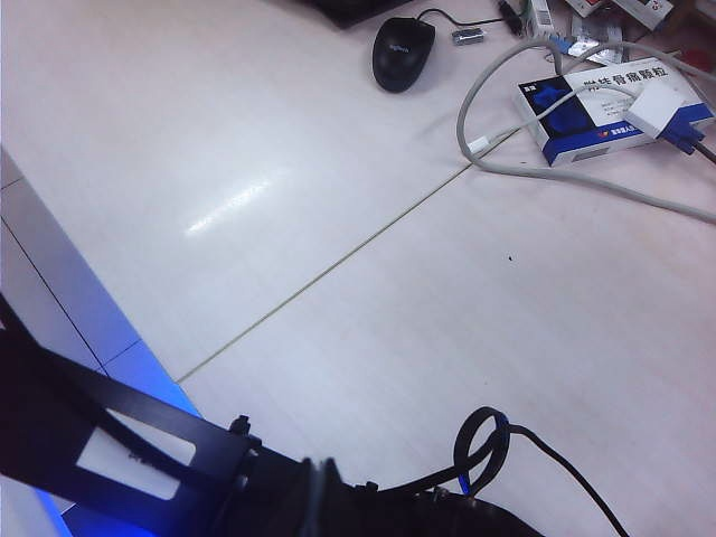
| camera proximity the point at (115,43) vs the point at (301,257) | the point at (301,257) |
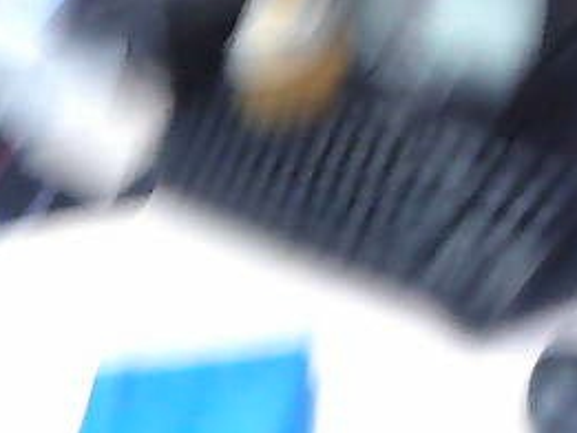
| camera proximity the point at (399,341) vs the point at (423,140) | the point at (399,341) |
